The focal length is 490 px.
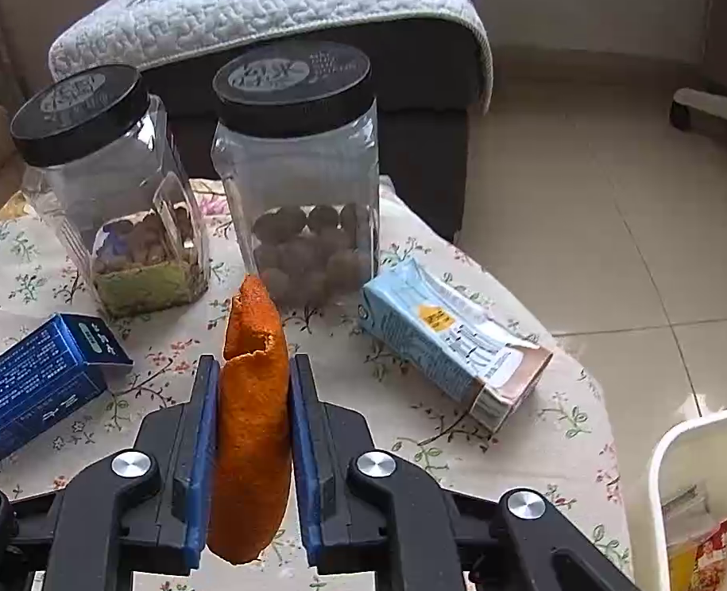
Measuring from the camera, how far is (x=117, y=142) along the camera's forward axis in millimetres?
244

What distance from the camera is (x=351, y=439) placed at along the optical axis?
0.090 meters

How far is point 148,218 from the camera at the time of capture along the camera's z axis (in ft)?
0.948

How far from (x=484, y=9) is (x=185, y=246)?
1.008 metres

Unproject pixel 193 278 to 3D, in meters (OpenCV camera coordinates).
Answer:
(-0.124, -0.012, 0.344)

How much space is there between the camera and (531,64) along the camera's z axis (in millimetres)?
1087

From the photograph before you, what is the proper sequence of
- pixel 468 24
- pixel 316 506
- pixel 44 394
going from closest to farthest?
pixel 316 506
pixel 44 394
pixel 468 24

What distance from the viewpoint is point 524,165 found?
2.900 feet

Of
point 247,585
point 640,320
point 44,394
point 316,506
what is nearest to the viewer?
point 316,506

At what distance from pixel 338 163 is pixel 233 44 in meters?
0.326

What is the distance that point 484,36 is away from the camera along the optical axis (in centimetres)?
47.0

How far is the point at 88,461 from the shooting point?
0.266 metres

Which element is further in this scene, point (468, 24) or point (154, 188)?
point (468, 24)

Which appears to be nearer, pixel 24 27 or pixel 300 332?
pixel 300 332

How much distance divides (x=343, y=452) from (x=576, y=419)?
24.4 centimetres

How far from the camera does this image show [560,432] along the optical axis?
0.907 feet

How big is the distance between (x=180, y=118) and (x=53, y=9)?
0.798 meters

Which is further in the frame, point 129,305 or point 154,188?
point 129,305

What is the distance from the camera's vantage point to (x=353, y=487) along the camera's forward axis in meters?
0.077

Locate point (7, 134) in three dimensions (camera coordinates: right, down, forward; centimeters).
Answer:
(-92.7, -42.1, 99.6)

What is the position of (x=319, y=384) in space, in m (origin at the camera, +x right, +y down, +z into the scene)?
(-0.026, 0.056, 0.304)

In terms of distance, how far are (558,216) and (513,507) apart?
0.799m

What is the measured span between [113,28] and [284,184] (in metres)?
0.446
